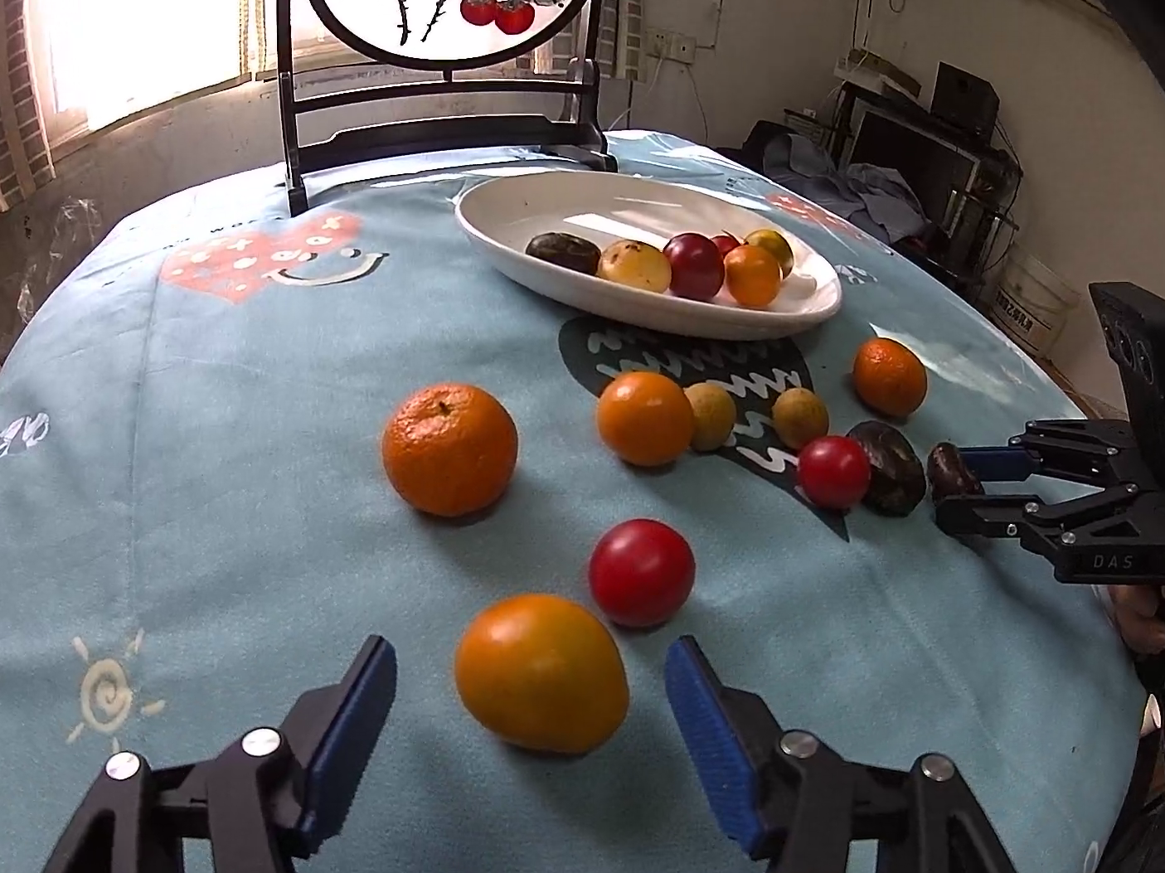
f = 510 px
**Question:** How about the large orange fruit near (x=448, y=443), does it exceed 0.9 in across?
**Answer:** Yes.

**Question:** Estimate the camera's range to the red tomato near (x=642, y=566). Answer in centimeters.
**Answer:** 13

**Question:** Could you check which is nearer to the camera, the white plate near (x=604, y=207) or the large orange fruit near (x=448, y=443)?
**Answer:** large orange fruit

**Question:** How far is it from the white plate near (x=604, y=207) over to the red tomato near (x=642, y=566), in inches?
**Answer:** 14

